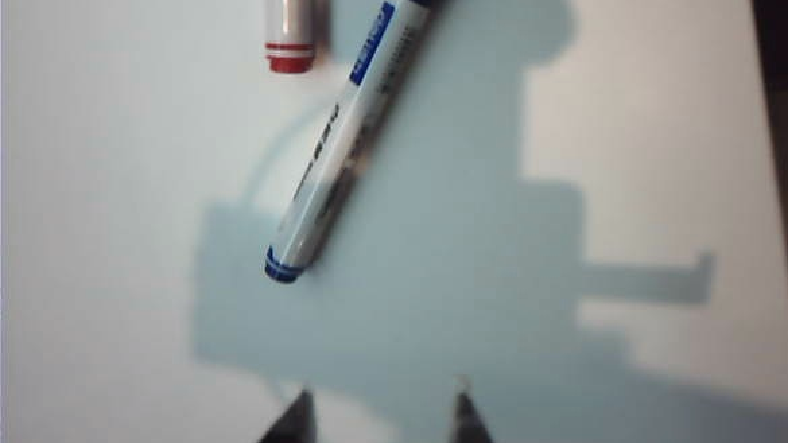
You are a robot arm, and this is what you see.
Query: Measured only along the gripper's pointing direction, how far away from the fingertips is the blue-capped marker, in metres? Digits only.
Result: 0.127
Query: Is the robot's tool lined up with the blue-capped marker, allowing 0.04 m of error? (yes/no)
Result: Yes.
